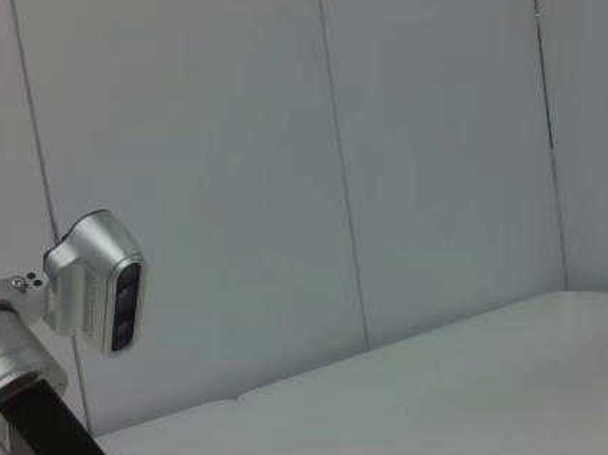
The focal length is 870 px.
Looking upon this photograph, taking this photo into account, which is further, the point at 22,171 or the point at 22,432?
the point at 22,171

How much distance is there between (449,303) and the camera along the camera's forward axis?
121.3 cm

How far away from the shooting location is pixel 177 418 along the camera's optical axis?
92.5 centimetres

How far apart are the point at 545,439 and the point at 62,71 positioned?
1.967ft

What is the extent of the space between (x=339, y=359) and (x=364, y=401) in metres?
0.221

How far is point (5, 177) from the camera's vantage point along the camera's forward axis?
88.3 centimetres

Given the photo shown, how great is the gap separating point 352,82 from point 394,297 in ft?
0.948

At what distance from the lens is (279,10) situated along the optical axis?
3.508 ft

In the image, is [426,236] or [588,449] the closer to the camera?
[588,449]

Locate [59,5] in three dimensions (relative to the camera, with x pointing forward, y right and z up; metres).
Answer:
(0.920, -0.255, 0.232)

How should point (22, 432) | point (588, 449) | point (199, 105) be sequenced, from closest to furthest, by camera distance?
point (22, 432), point (588, 449), point (199, 105)

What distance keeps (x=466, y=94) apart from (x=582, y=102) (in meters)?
0.175

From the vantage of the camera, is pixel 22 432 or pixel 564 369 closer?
pixel 22 432

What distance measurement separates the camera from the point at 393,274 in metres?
1.160

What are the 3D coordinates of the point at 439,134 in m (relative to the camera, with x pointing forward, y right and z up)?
(1.209, 0.187, 0.129)

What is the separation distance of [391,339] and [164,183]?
38.1cm

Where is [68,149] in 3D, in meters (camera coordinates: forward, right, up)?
(0.919, -0.247, 0.081)

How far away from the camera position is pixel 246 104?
3.412 ft

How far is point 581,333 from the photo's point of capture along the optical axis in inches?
41.02

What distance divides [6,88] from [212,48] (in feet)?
0.794

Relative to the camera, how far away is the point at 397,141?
1.168 meters

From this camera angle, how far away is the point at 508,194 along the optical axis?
4.200 ft

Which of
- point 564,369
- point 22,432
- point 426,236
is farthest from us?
point 426,236
